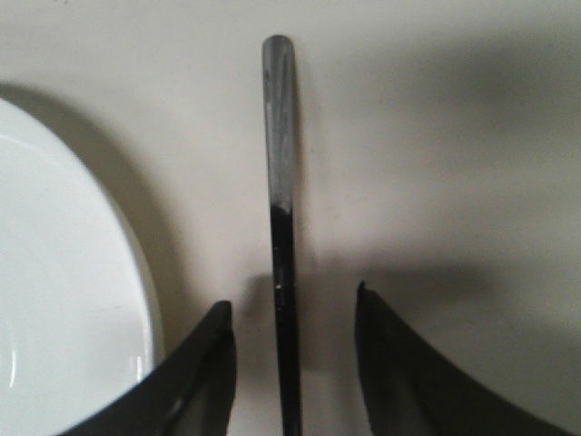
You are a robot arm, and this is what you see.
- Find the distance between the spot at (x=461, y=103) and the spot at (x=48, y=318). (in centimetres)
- Approximately 14.5 cm.
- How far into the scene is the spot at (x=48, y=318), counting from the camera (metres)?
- About 0.149 m.
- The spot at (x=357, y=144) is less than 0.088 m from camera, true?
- no
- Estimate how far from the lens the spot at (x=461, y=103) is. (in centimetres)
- It's 12.5 cm away.
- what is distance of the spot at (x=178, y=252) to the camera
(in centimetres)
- The depth is 14.0 cm.
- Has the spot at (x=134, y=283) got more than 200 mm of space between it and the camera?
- no
